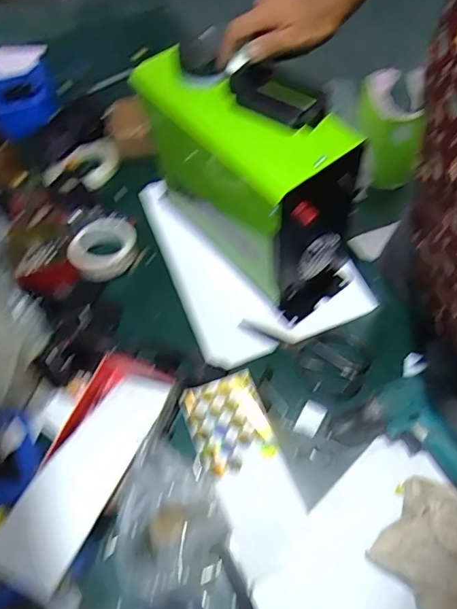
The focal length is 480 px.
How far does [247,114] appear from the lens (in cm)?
58.4

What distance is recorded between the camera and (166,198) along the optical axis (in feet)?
2.881

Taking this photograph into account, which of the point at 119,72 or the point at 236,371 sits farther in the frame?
the point at 119,72

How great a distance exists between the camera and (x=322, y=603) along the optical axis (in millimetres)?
548

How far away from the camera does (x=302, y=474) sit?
618 mm

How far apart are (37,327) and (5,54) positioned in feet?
2.463

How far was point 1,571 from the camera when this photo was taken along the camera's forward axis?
53.8cm

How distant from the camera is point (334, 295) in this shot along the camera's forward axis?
2.488 ft

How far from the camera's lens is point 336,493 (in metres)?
0.606

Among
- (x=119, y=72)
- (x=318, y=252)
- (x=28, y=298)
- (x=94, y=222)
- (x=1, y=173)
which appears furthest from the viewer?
(x=119, y=72)

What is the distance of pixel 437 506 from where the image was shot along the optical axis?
568 mm

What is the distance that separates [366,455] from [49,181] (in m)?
0.762

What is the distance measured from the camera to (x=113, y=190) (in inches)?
36.08

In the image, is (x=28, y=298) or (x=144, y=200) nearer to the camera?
(x=28, y=298)

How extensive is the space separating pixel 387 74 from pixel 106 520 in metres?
1.643

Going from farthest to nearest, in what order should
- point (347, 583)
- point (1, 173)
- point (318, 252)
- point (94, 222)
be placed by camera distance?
point (1, 173)
point (94, 222)
point (318, 252)
point (347, 583)

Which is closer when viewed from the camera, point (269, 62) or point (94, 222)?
point (269, 62)

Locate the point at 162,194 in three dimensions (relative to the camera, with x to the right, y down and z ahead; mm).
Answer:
(-123, -205, 911)

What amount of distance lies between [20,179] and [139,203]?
23.4cm

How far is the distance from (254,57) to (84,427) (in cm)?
49.9

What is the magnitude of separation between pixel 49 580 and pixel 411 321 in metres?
0.579

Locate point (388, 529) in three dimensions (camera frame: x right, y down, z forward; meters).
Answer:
(0.197, 0.277, 0.572)

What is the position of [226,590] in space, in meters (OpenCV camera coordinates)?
(-0.003, 0.338, 0.554)
